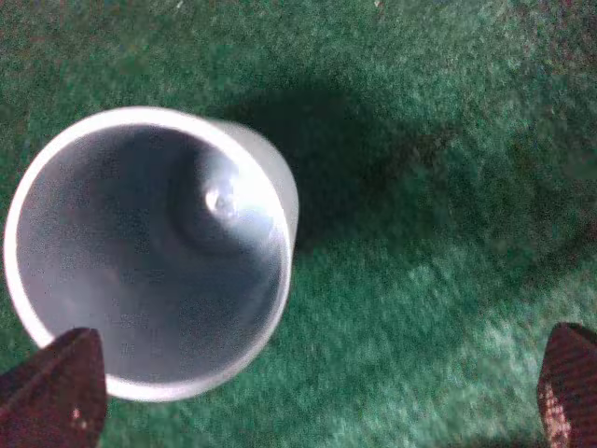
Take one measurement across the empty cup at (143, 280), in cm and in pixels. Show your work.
Physical span ~ 7.7 cm
Edge pixels: (129, 400), (165, 109)
Span in pixels = sqrt((165 - 129)**2 + (400 - 109)**2) = 293 px
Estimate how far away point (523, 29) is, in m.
0.237
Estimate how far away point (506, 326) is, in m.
0.255
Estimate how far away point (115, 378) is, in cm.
15.2
